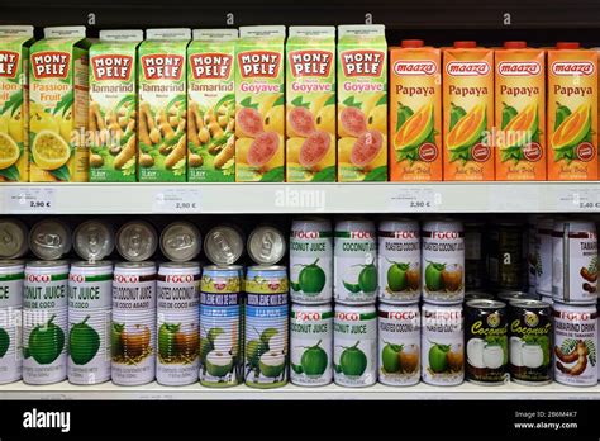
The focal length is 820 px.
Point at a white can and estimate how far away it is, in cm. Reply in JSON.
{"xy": [399, 261], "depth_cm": 119.5}
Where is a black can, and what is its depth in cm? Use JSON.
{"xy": [486, 341], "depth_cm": 119.4}
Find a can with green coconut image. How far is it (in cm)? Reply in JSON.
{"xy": [89, 322], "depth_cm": 119.6}
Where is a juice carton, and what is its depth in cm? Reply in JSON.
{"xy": [362, 103], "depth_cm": 119.3}
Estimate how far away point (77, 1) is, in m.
1.379
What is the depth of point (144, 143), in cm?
120.4
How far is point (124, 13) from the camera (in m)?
1.383
